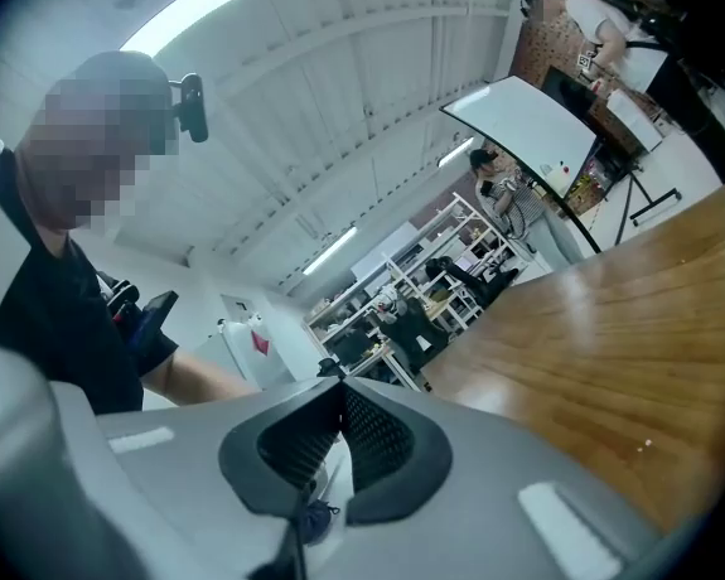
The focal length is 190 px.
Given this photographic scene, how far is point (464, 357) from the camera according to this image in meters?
0.617

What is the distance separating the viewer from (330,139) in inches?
68.66

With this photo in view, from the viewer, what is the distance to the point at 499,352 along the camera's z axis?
1.524 ft

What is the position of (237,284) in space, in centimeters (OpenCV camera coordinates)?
(-140.2, -6.0, 189.8)

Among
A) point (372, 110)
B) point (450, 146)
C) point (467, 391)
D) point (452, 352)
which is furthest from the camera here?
point (450, 146)

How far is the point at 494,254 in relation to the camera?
8.838ft

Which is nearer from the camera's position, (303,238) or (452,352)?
(452,352)

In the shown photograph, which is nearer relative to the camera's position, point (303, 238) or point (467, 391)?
point (467, 391)

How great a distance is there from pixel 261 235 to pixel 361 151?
63.70 inches

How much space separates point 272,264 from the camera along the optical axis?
286.7cm

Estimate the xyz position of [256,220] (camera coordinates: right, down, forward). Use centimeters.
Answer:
(-124.4, -83.2, 198.5)

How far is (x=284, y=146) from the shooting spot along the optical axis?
148.8cm

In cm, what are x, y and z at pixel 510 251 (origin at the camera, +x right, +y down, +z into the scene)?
(268.3, -68.0, 299.7)

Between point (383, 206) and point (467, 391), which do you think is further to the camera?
point (383, 206)

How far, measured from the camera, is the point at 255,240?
2111mm

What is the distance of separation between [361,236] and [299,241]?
143.0 centimetres

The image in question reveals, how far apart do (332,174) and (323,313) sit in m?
2.153

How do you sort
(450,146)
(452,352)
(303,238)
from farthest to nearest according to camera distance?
(450,146), (303,238), (452,352)

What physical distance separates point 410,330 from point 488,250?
2851 mm

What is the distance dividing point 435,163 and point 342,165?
243.4cm

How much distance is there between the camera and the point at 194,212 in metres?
1.353

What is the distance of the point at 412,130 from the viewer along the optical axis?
230.3cm

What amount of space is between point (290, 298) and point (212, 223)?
2364 millimetres
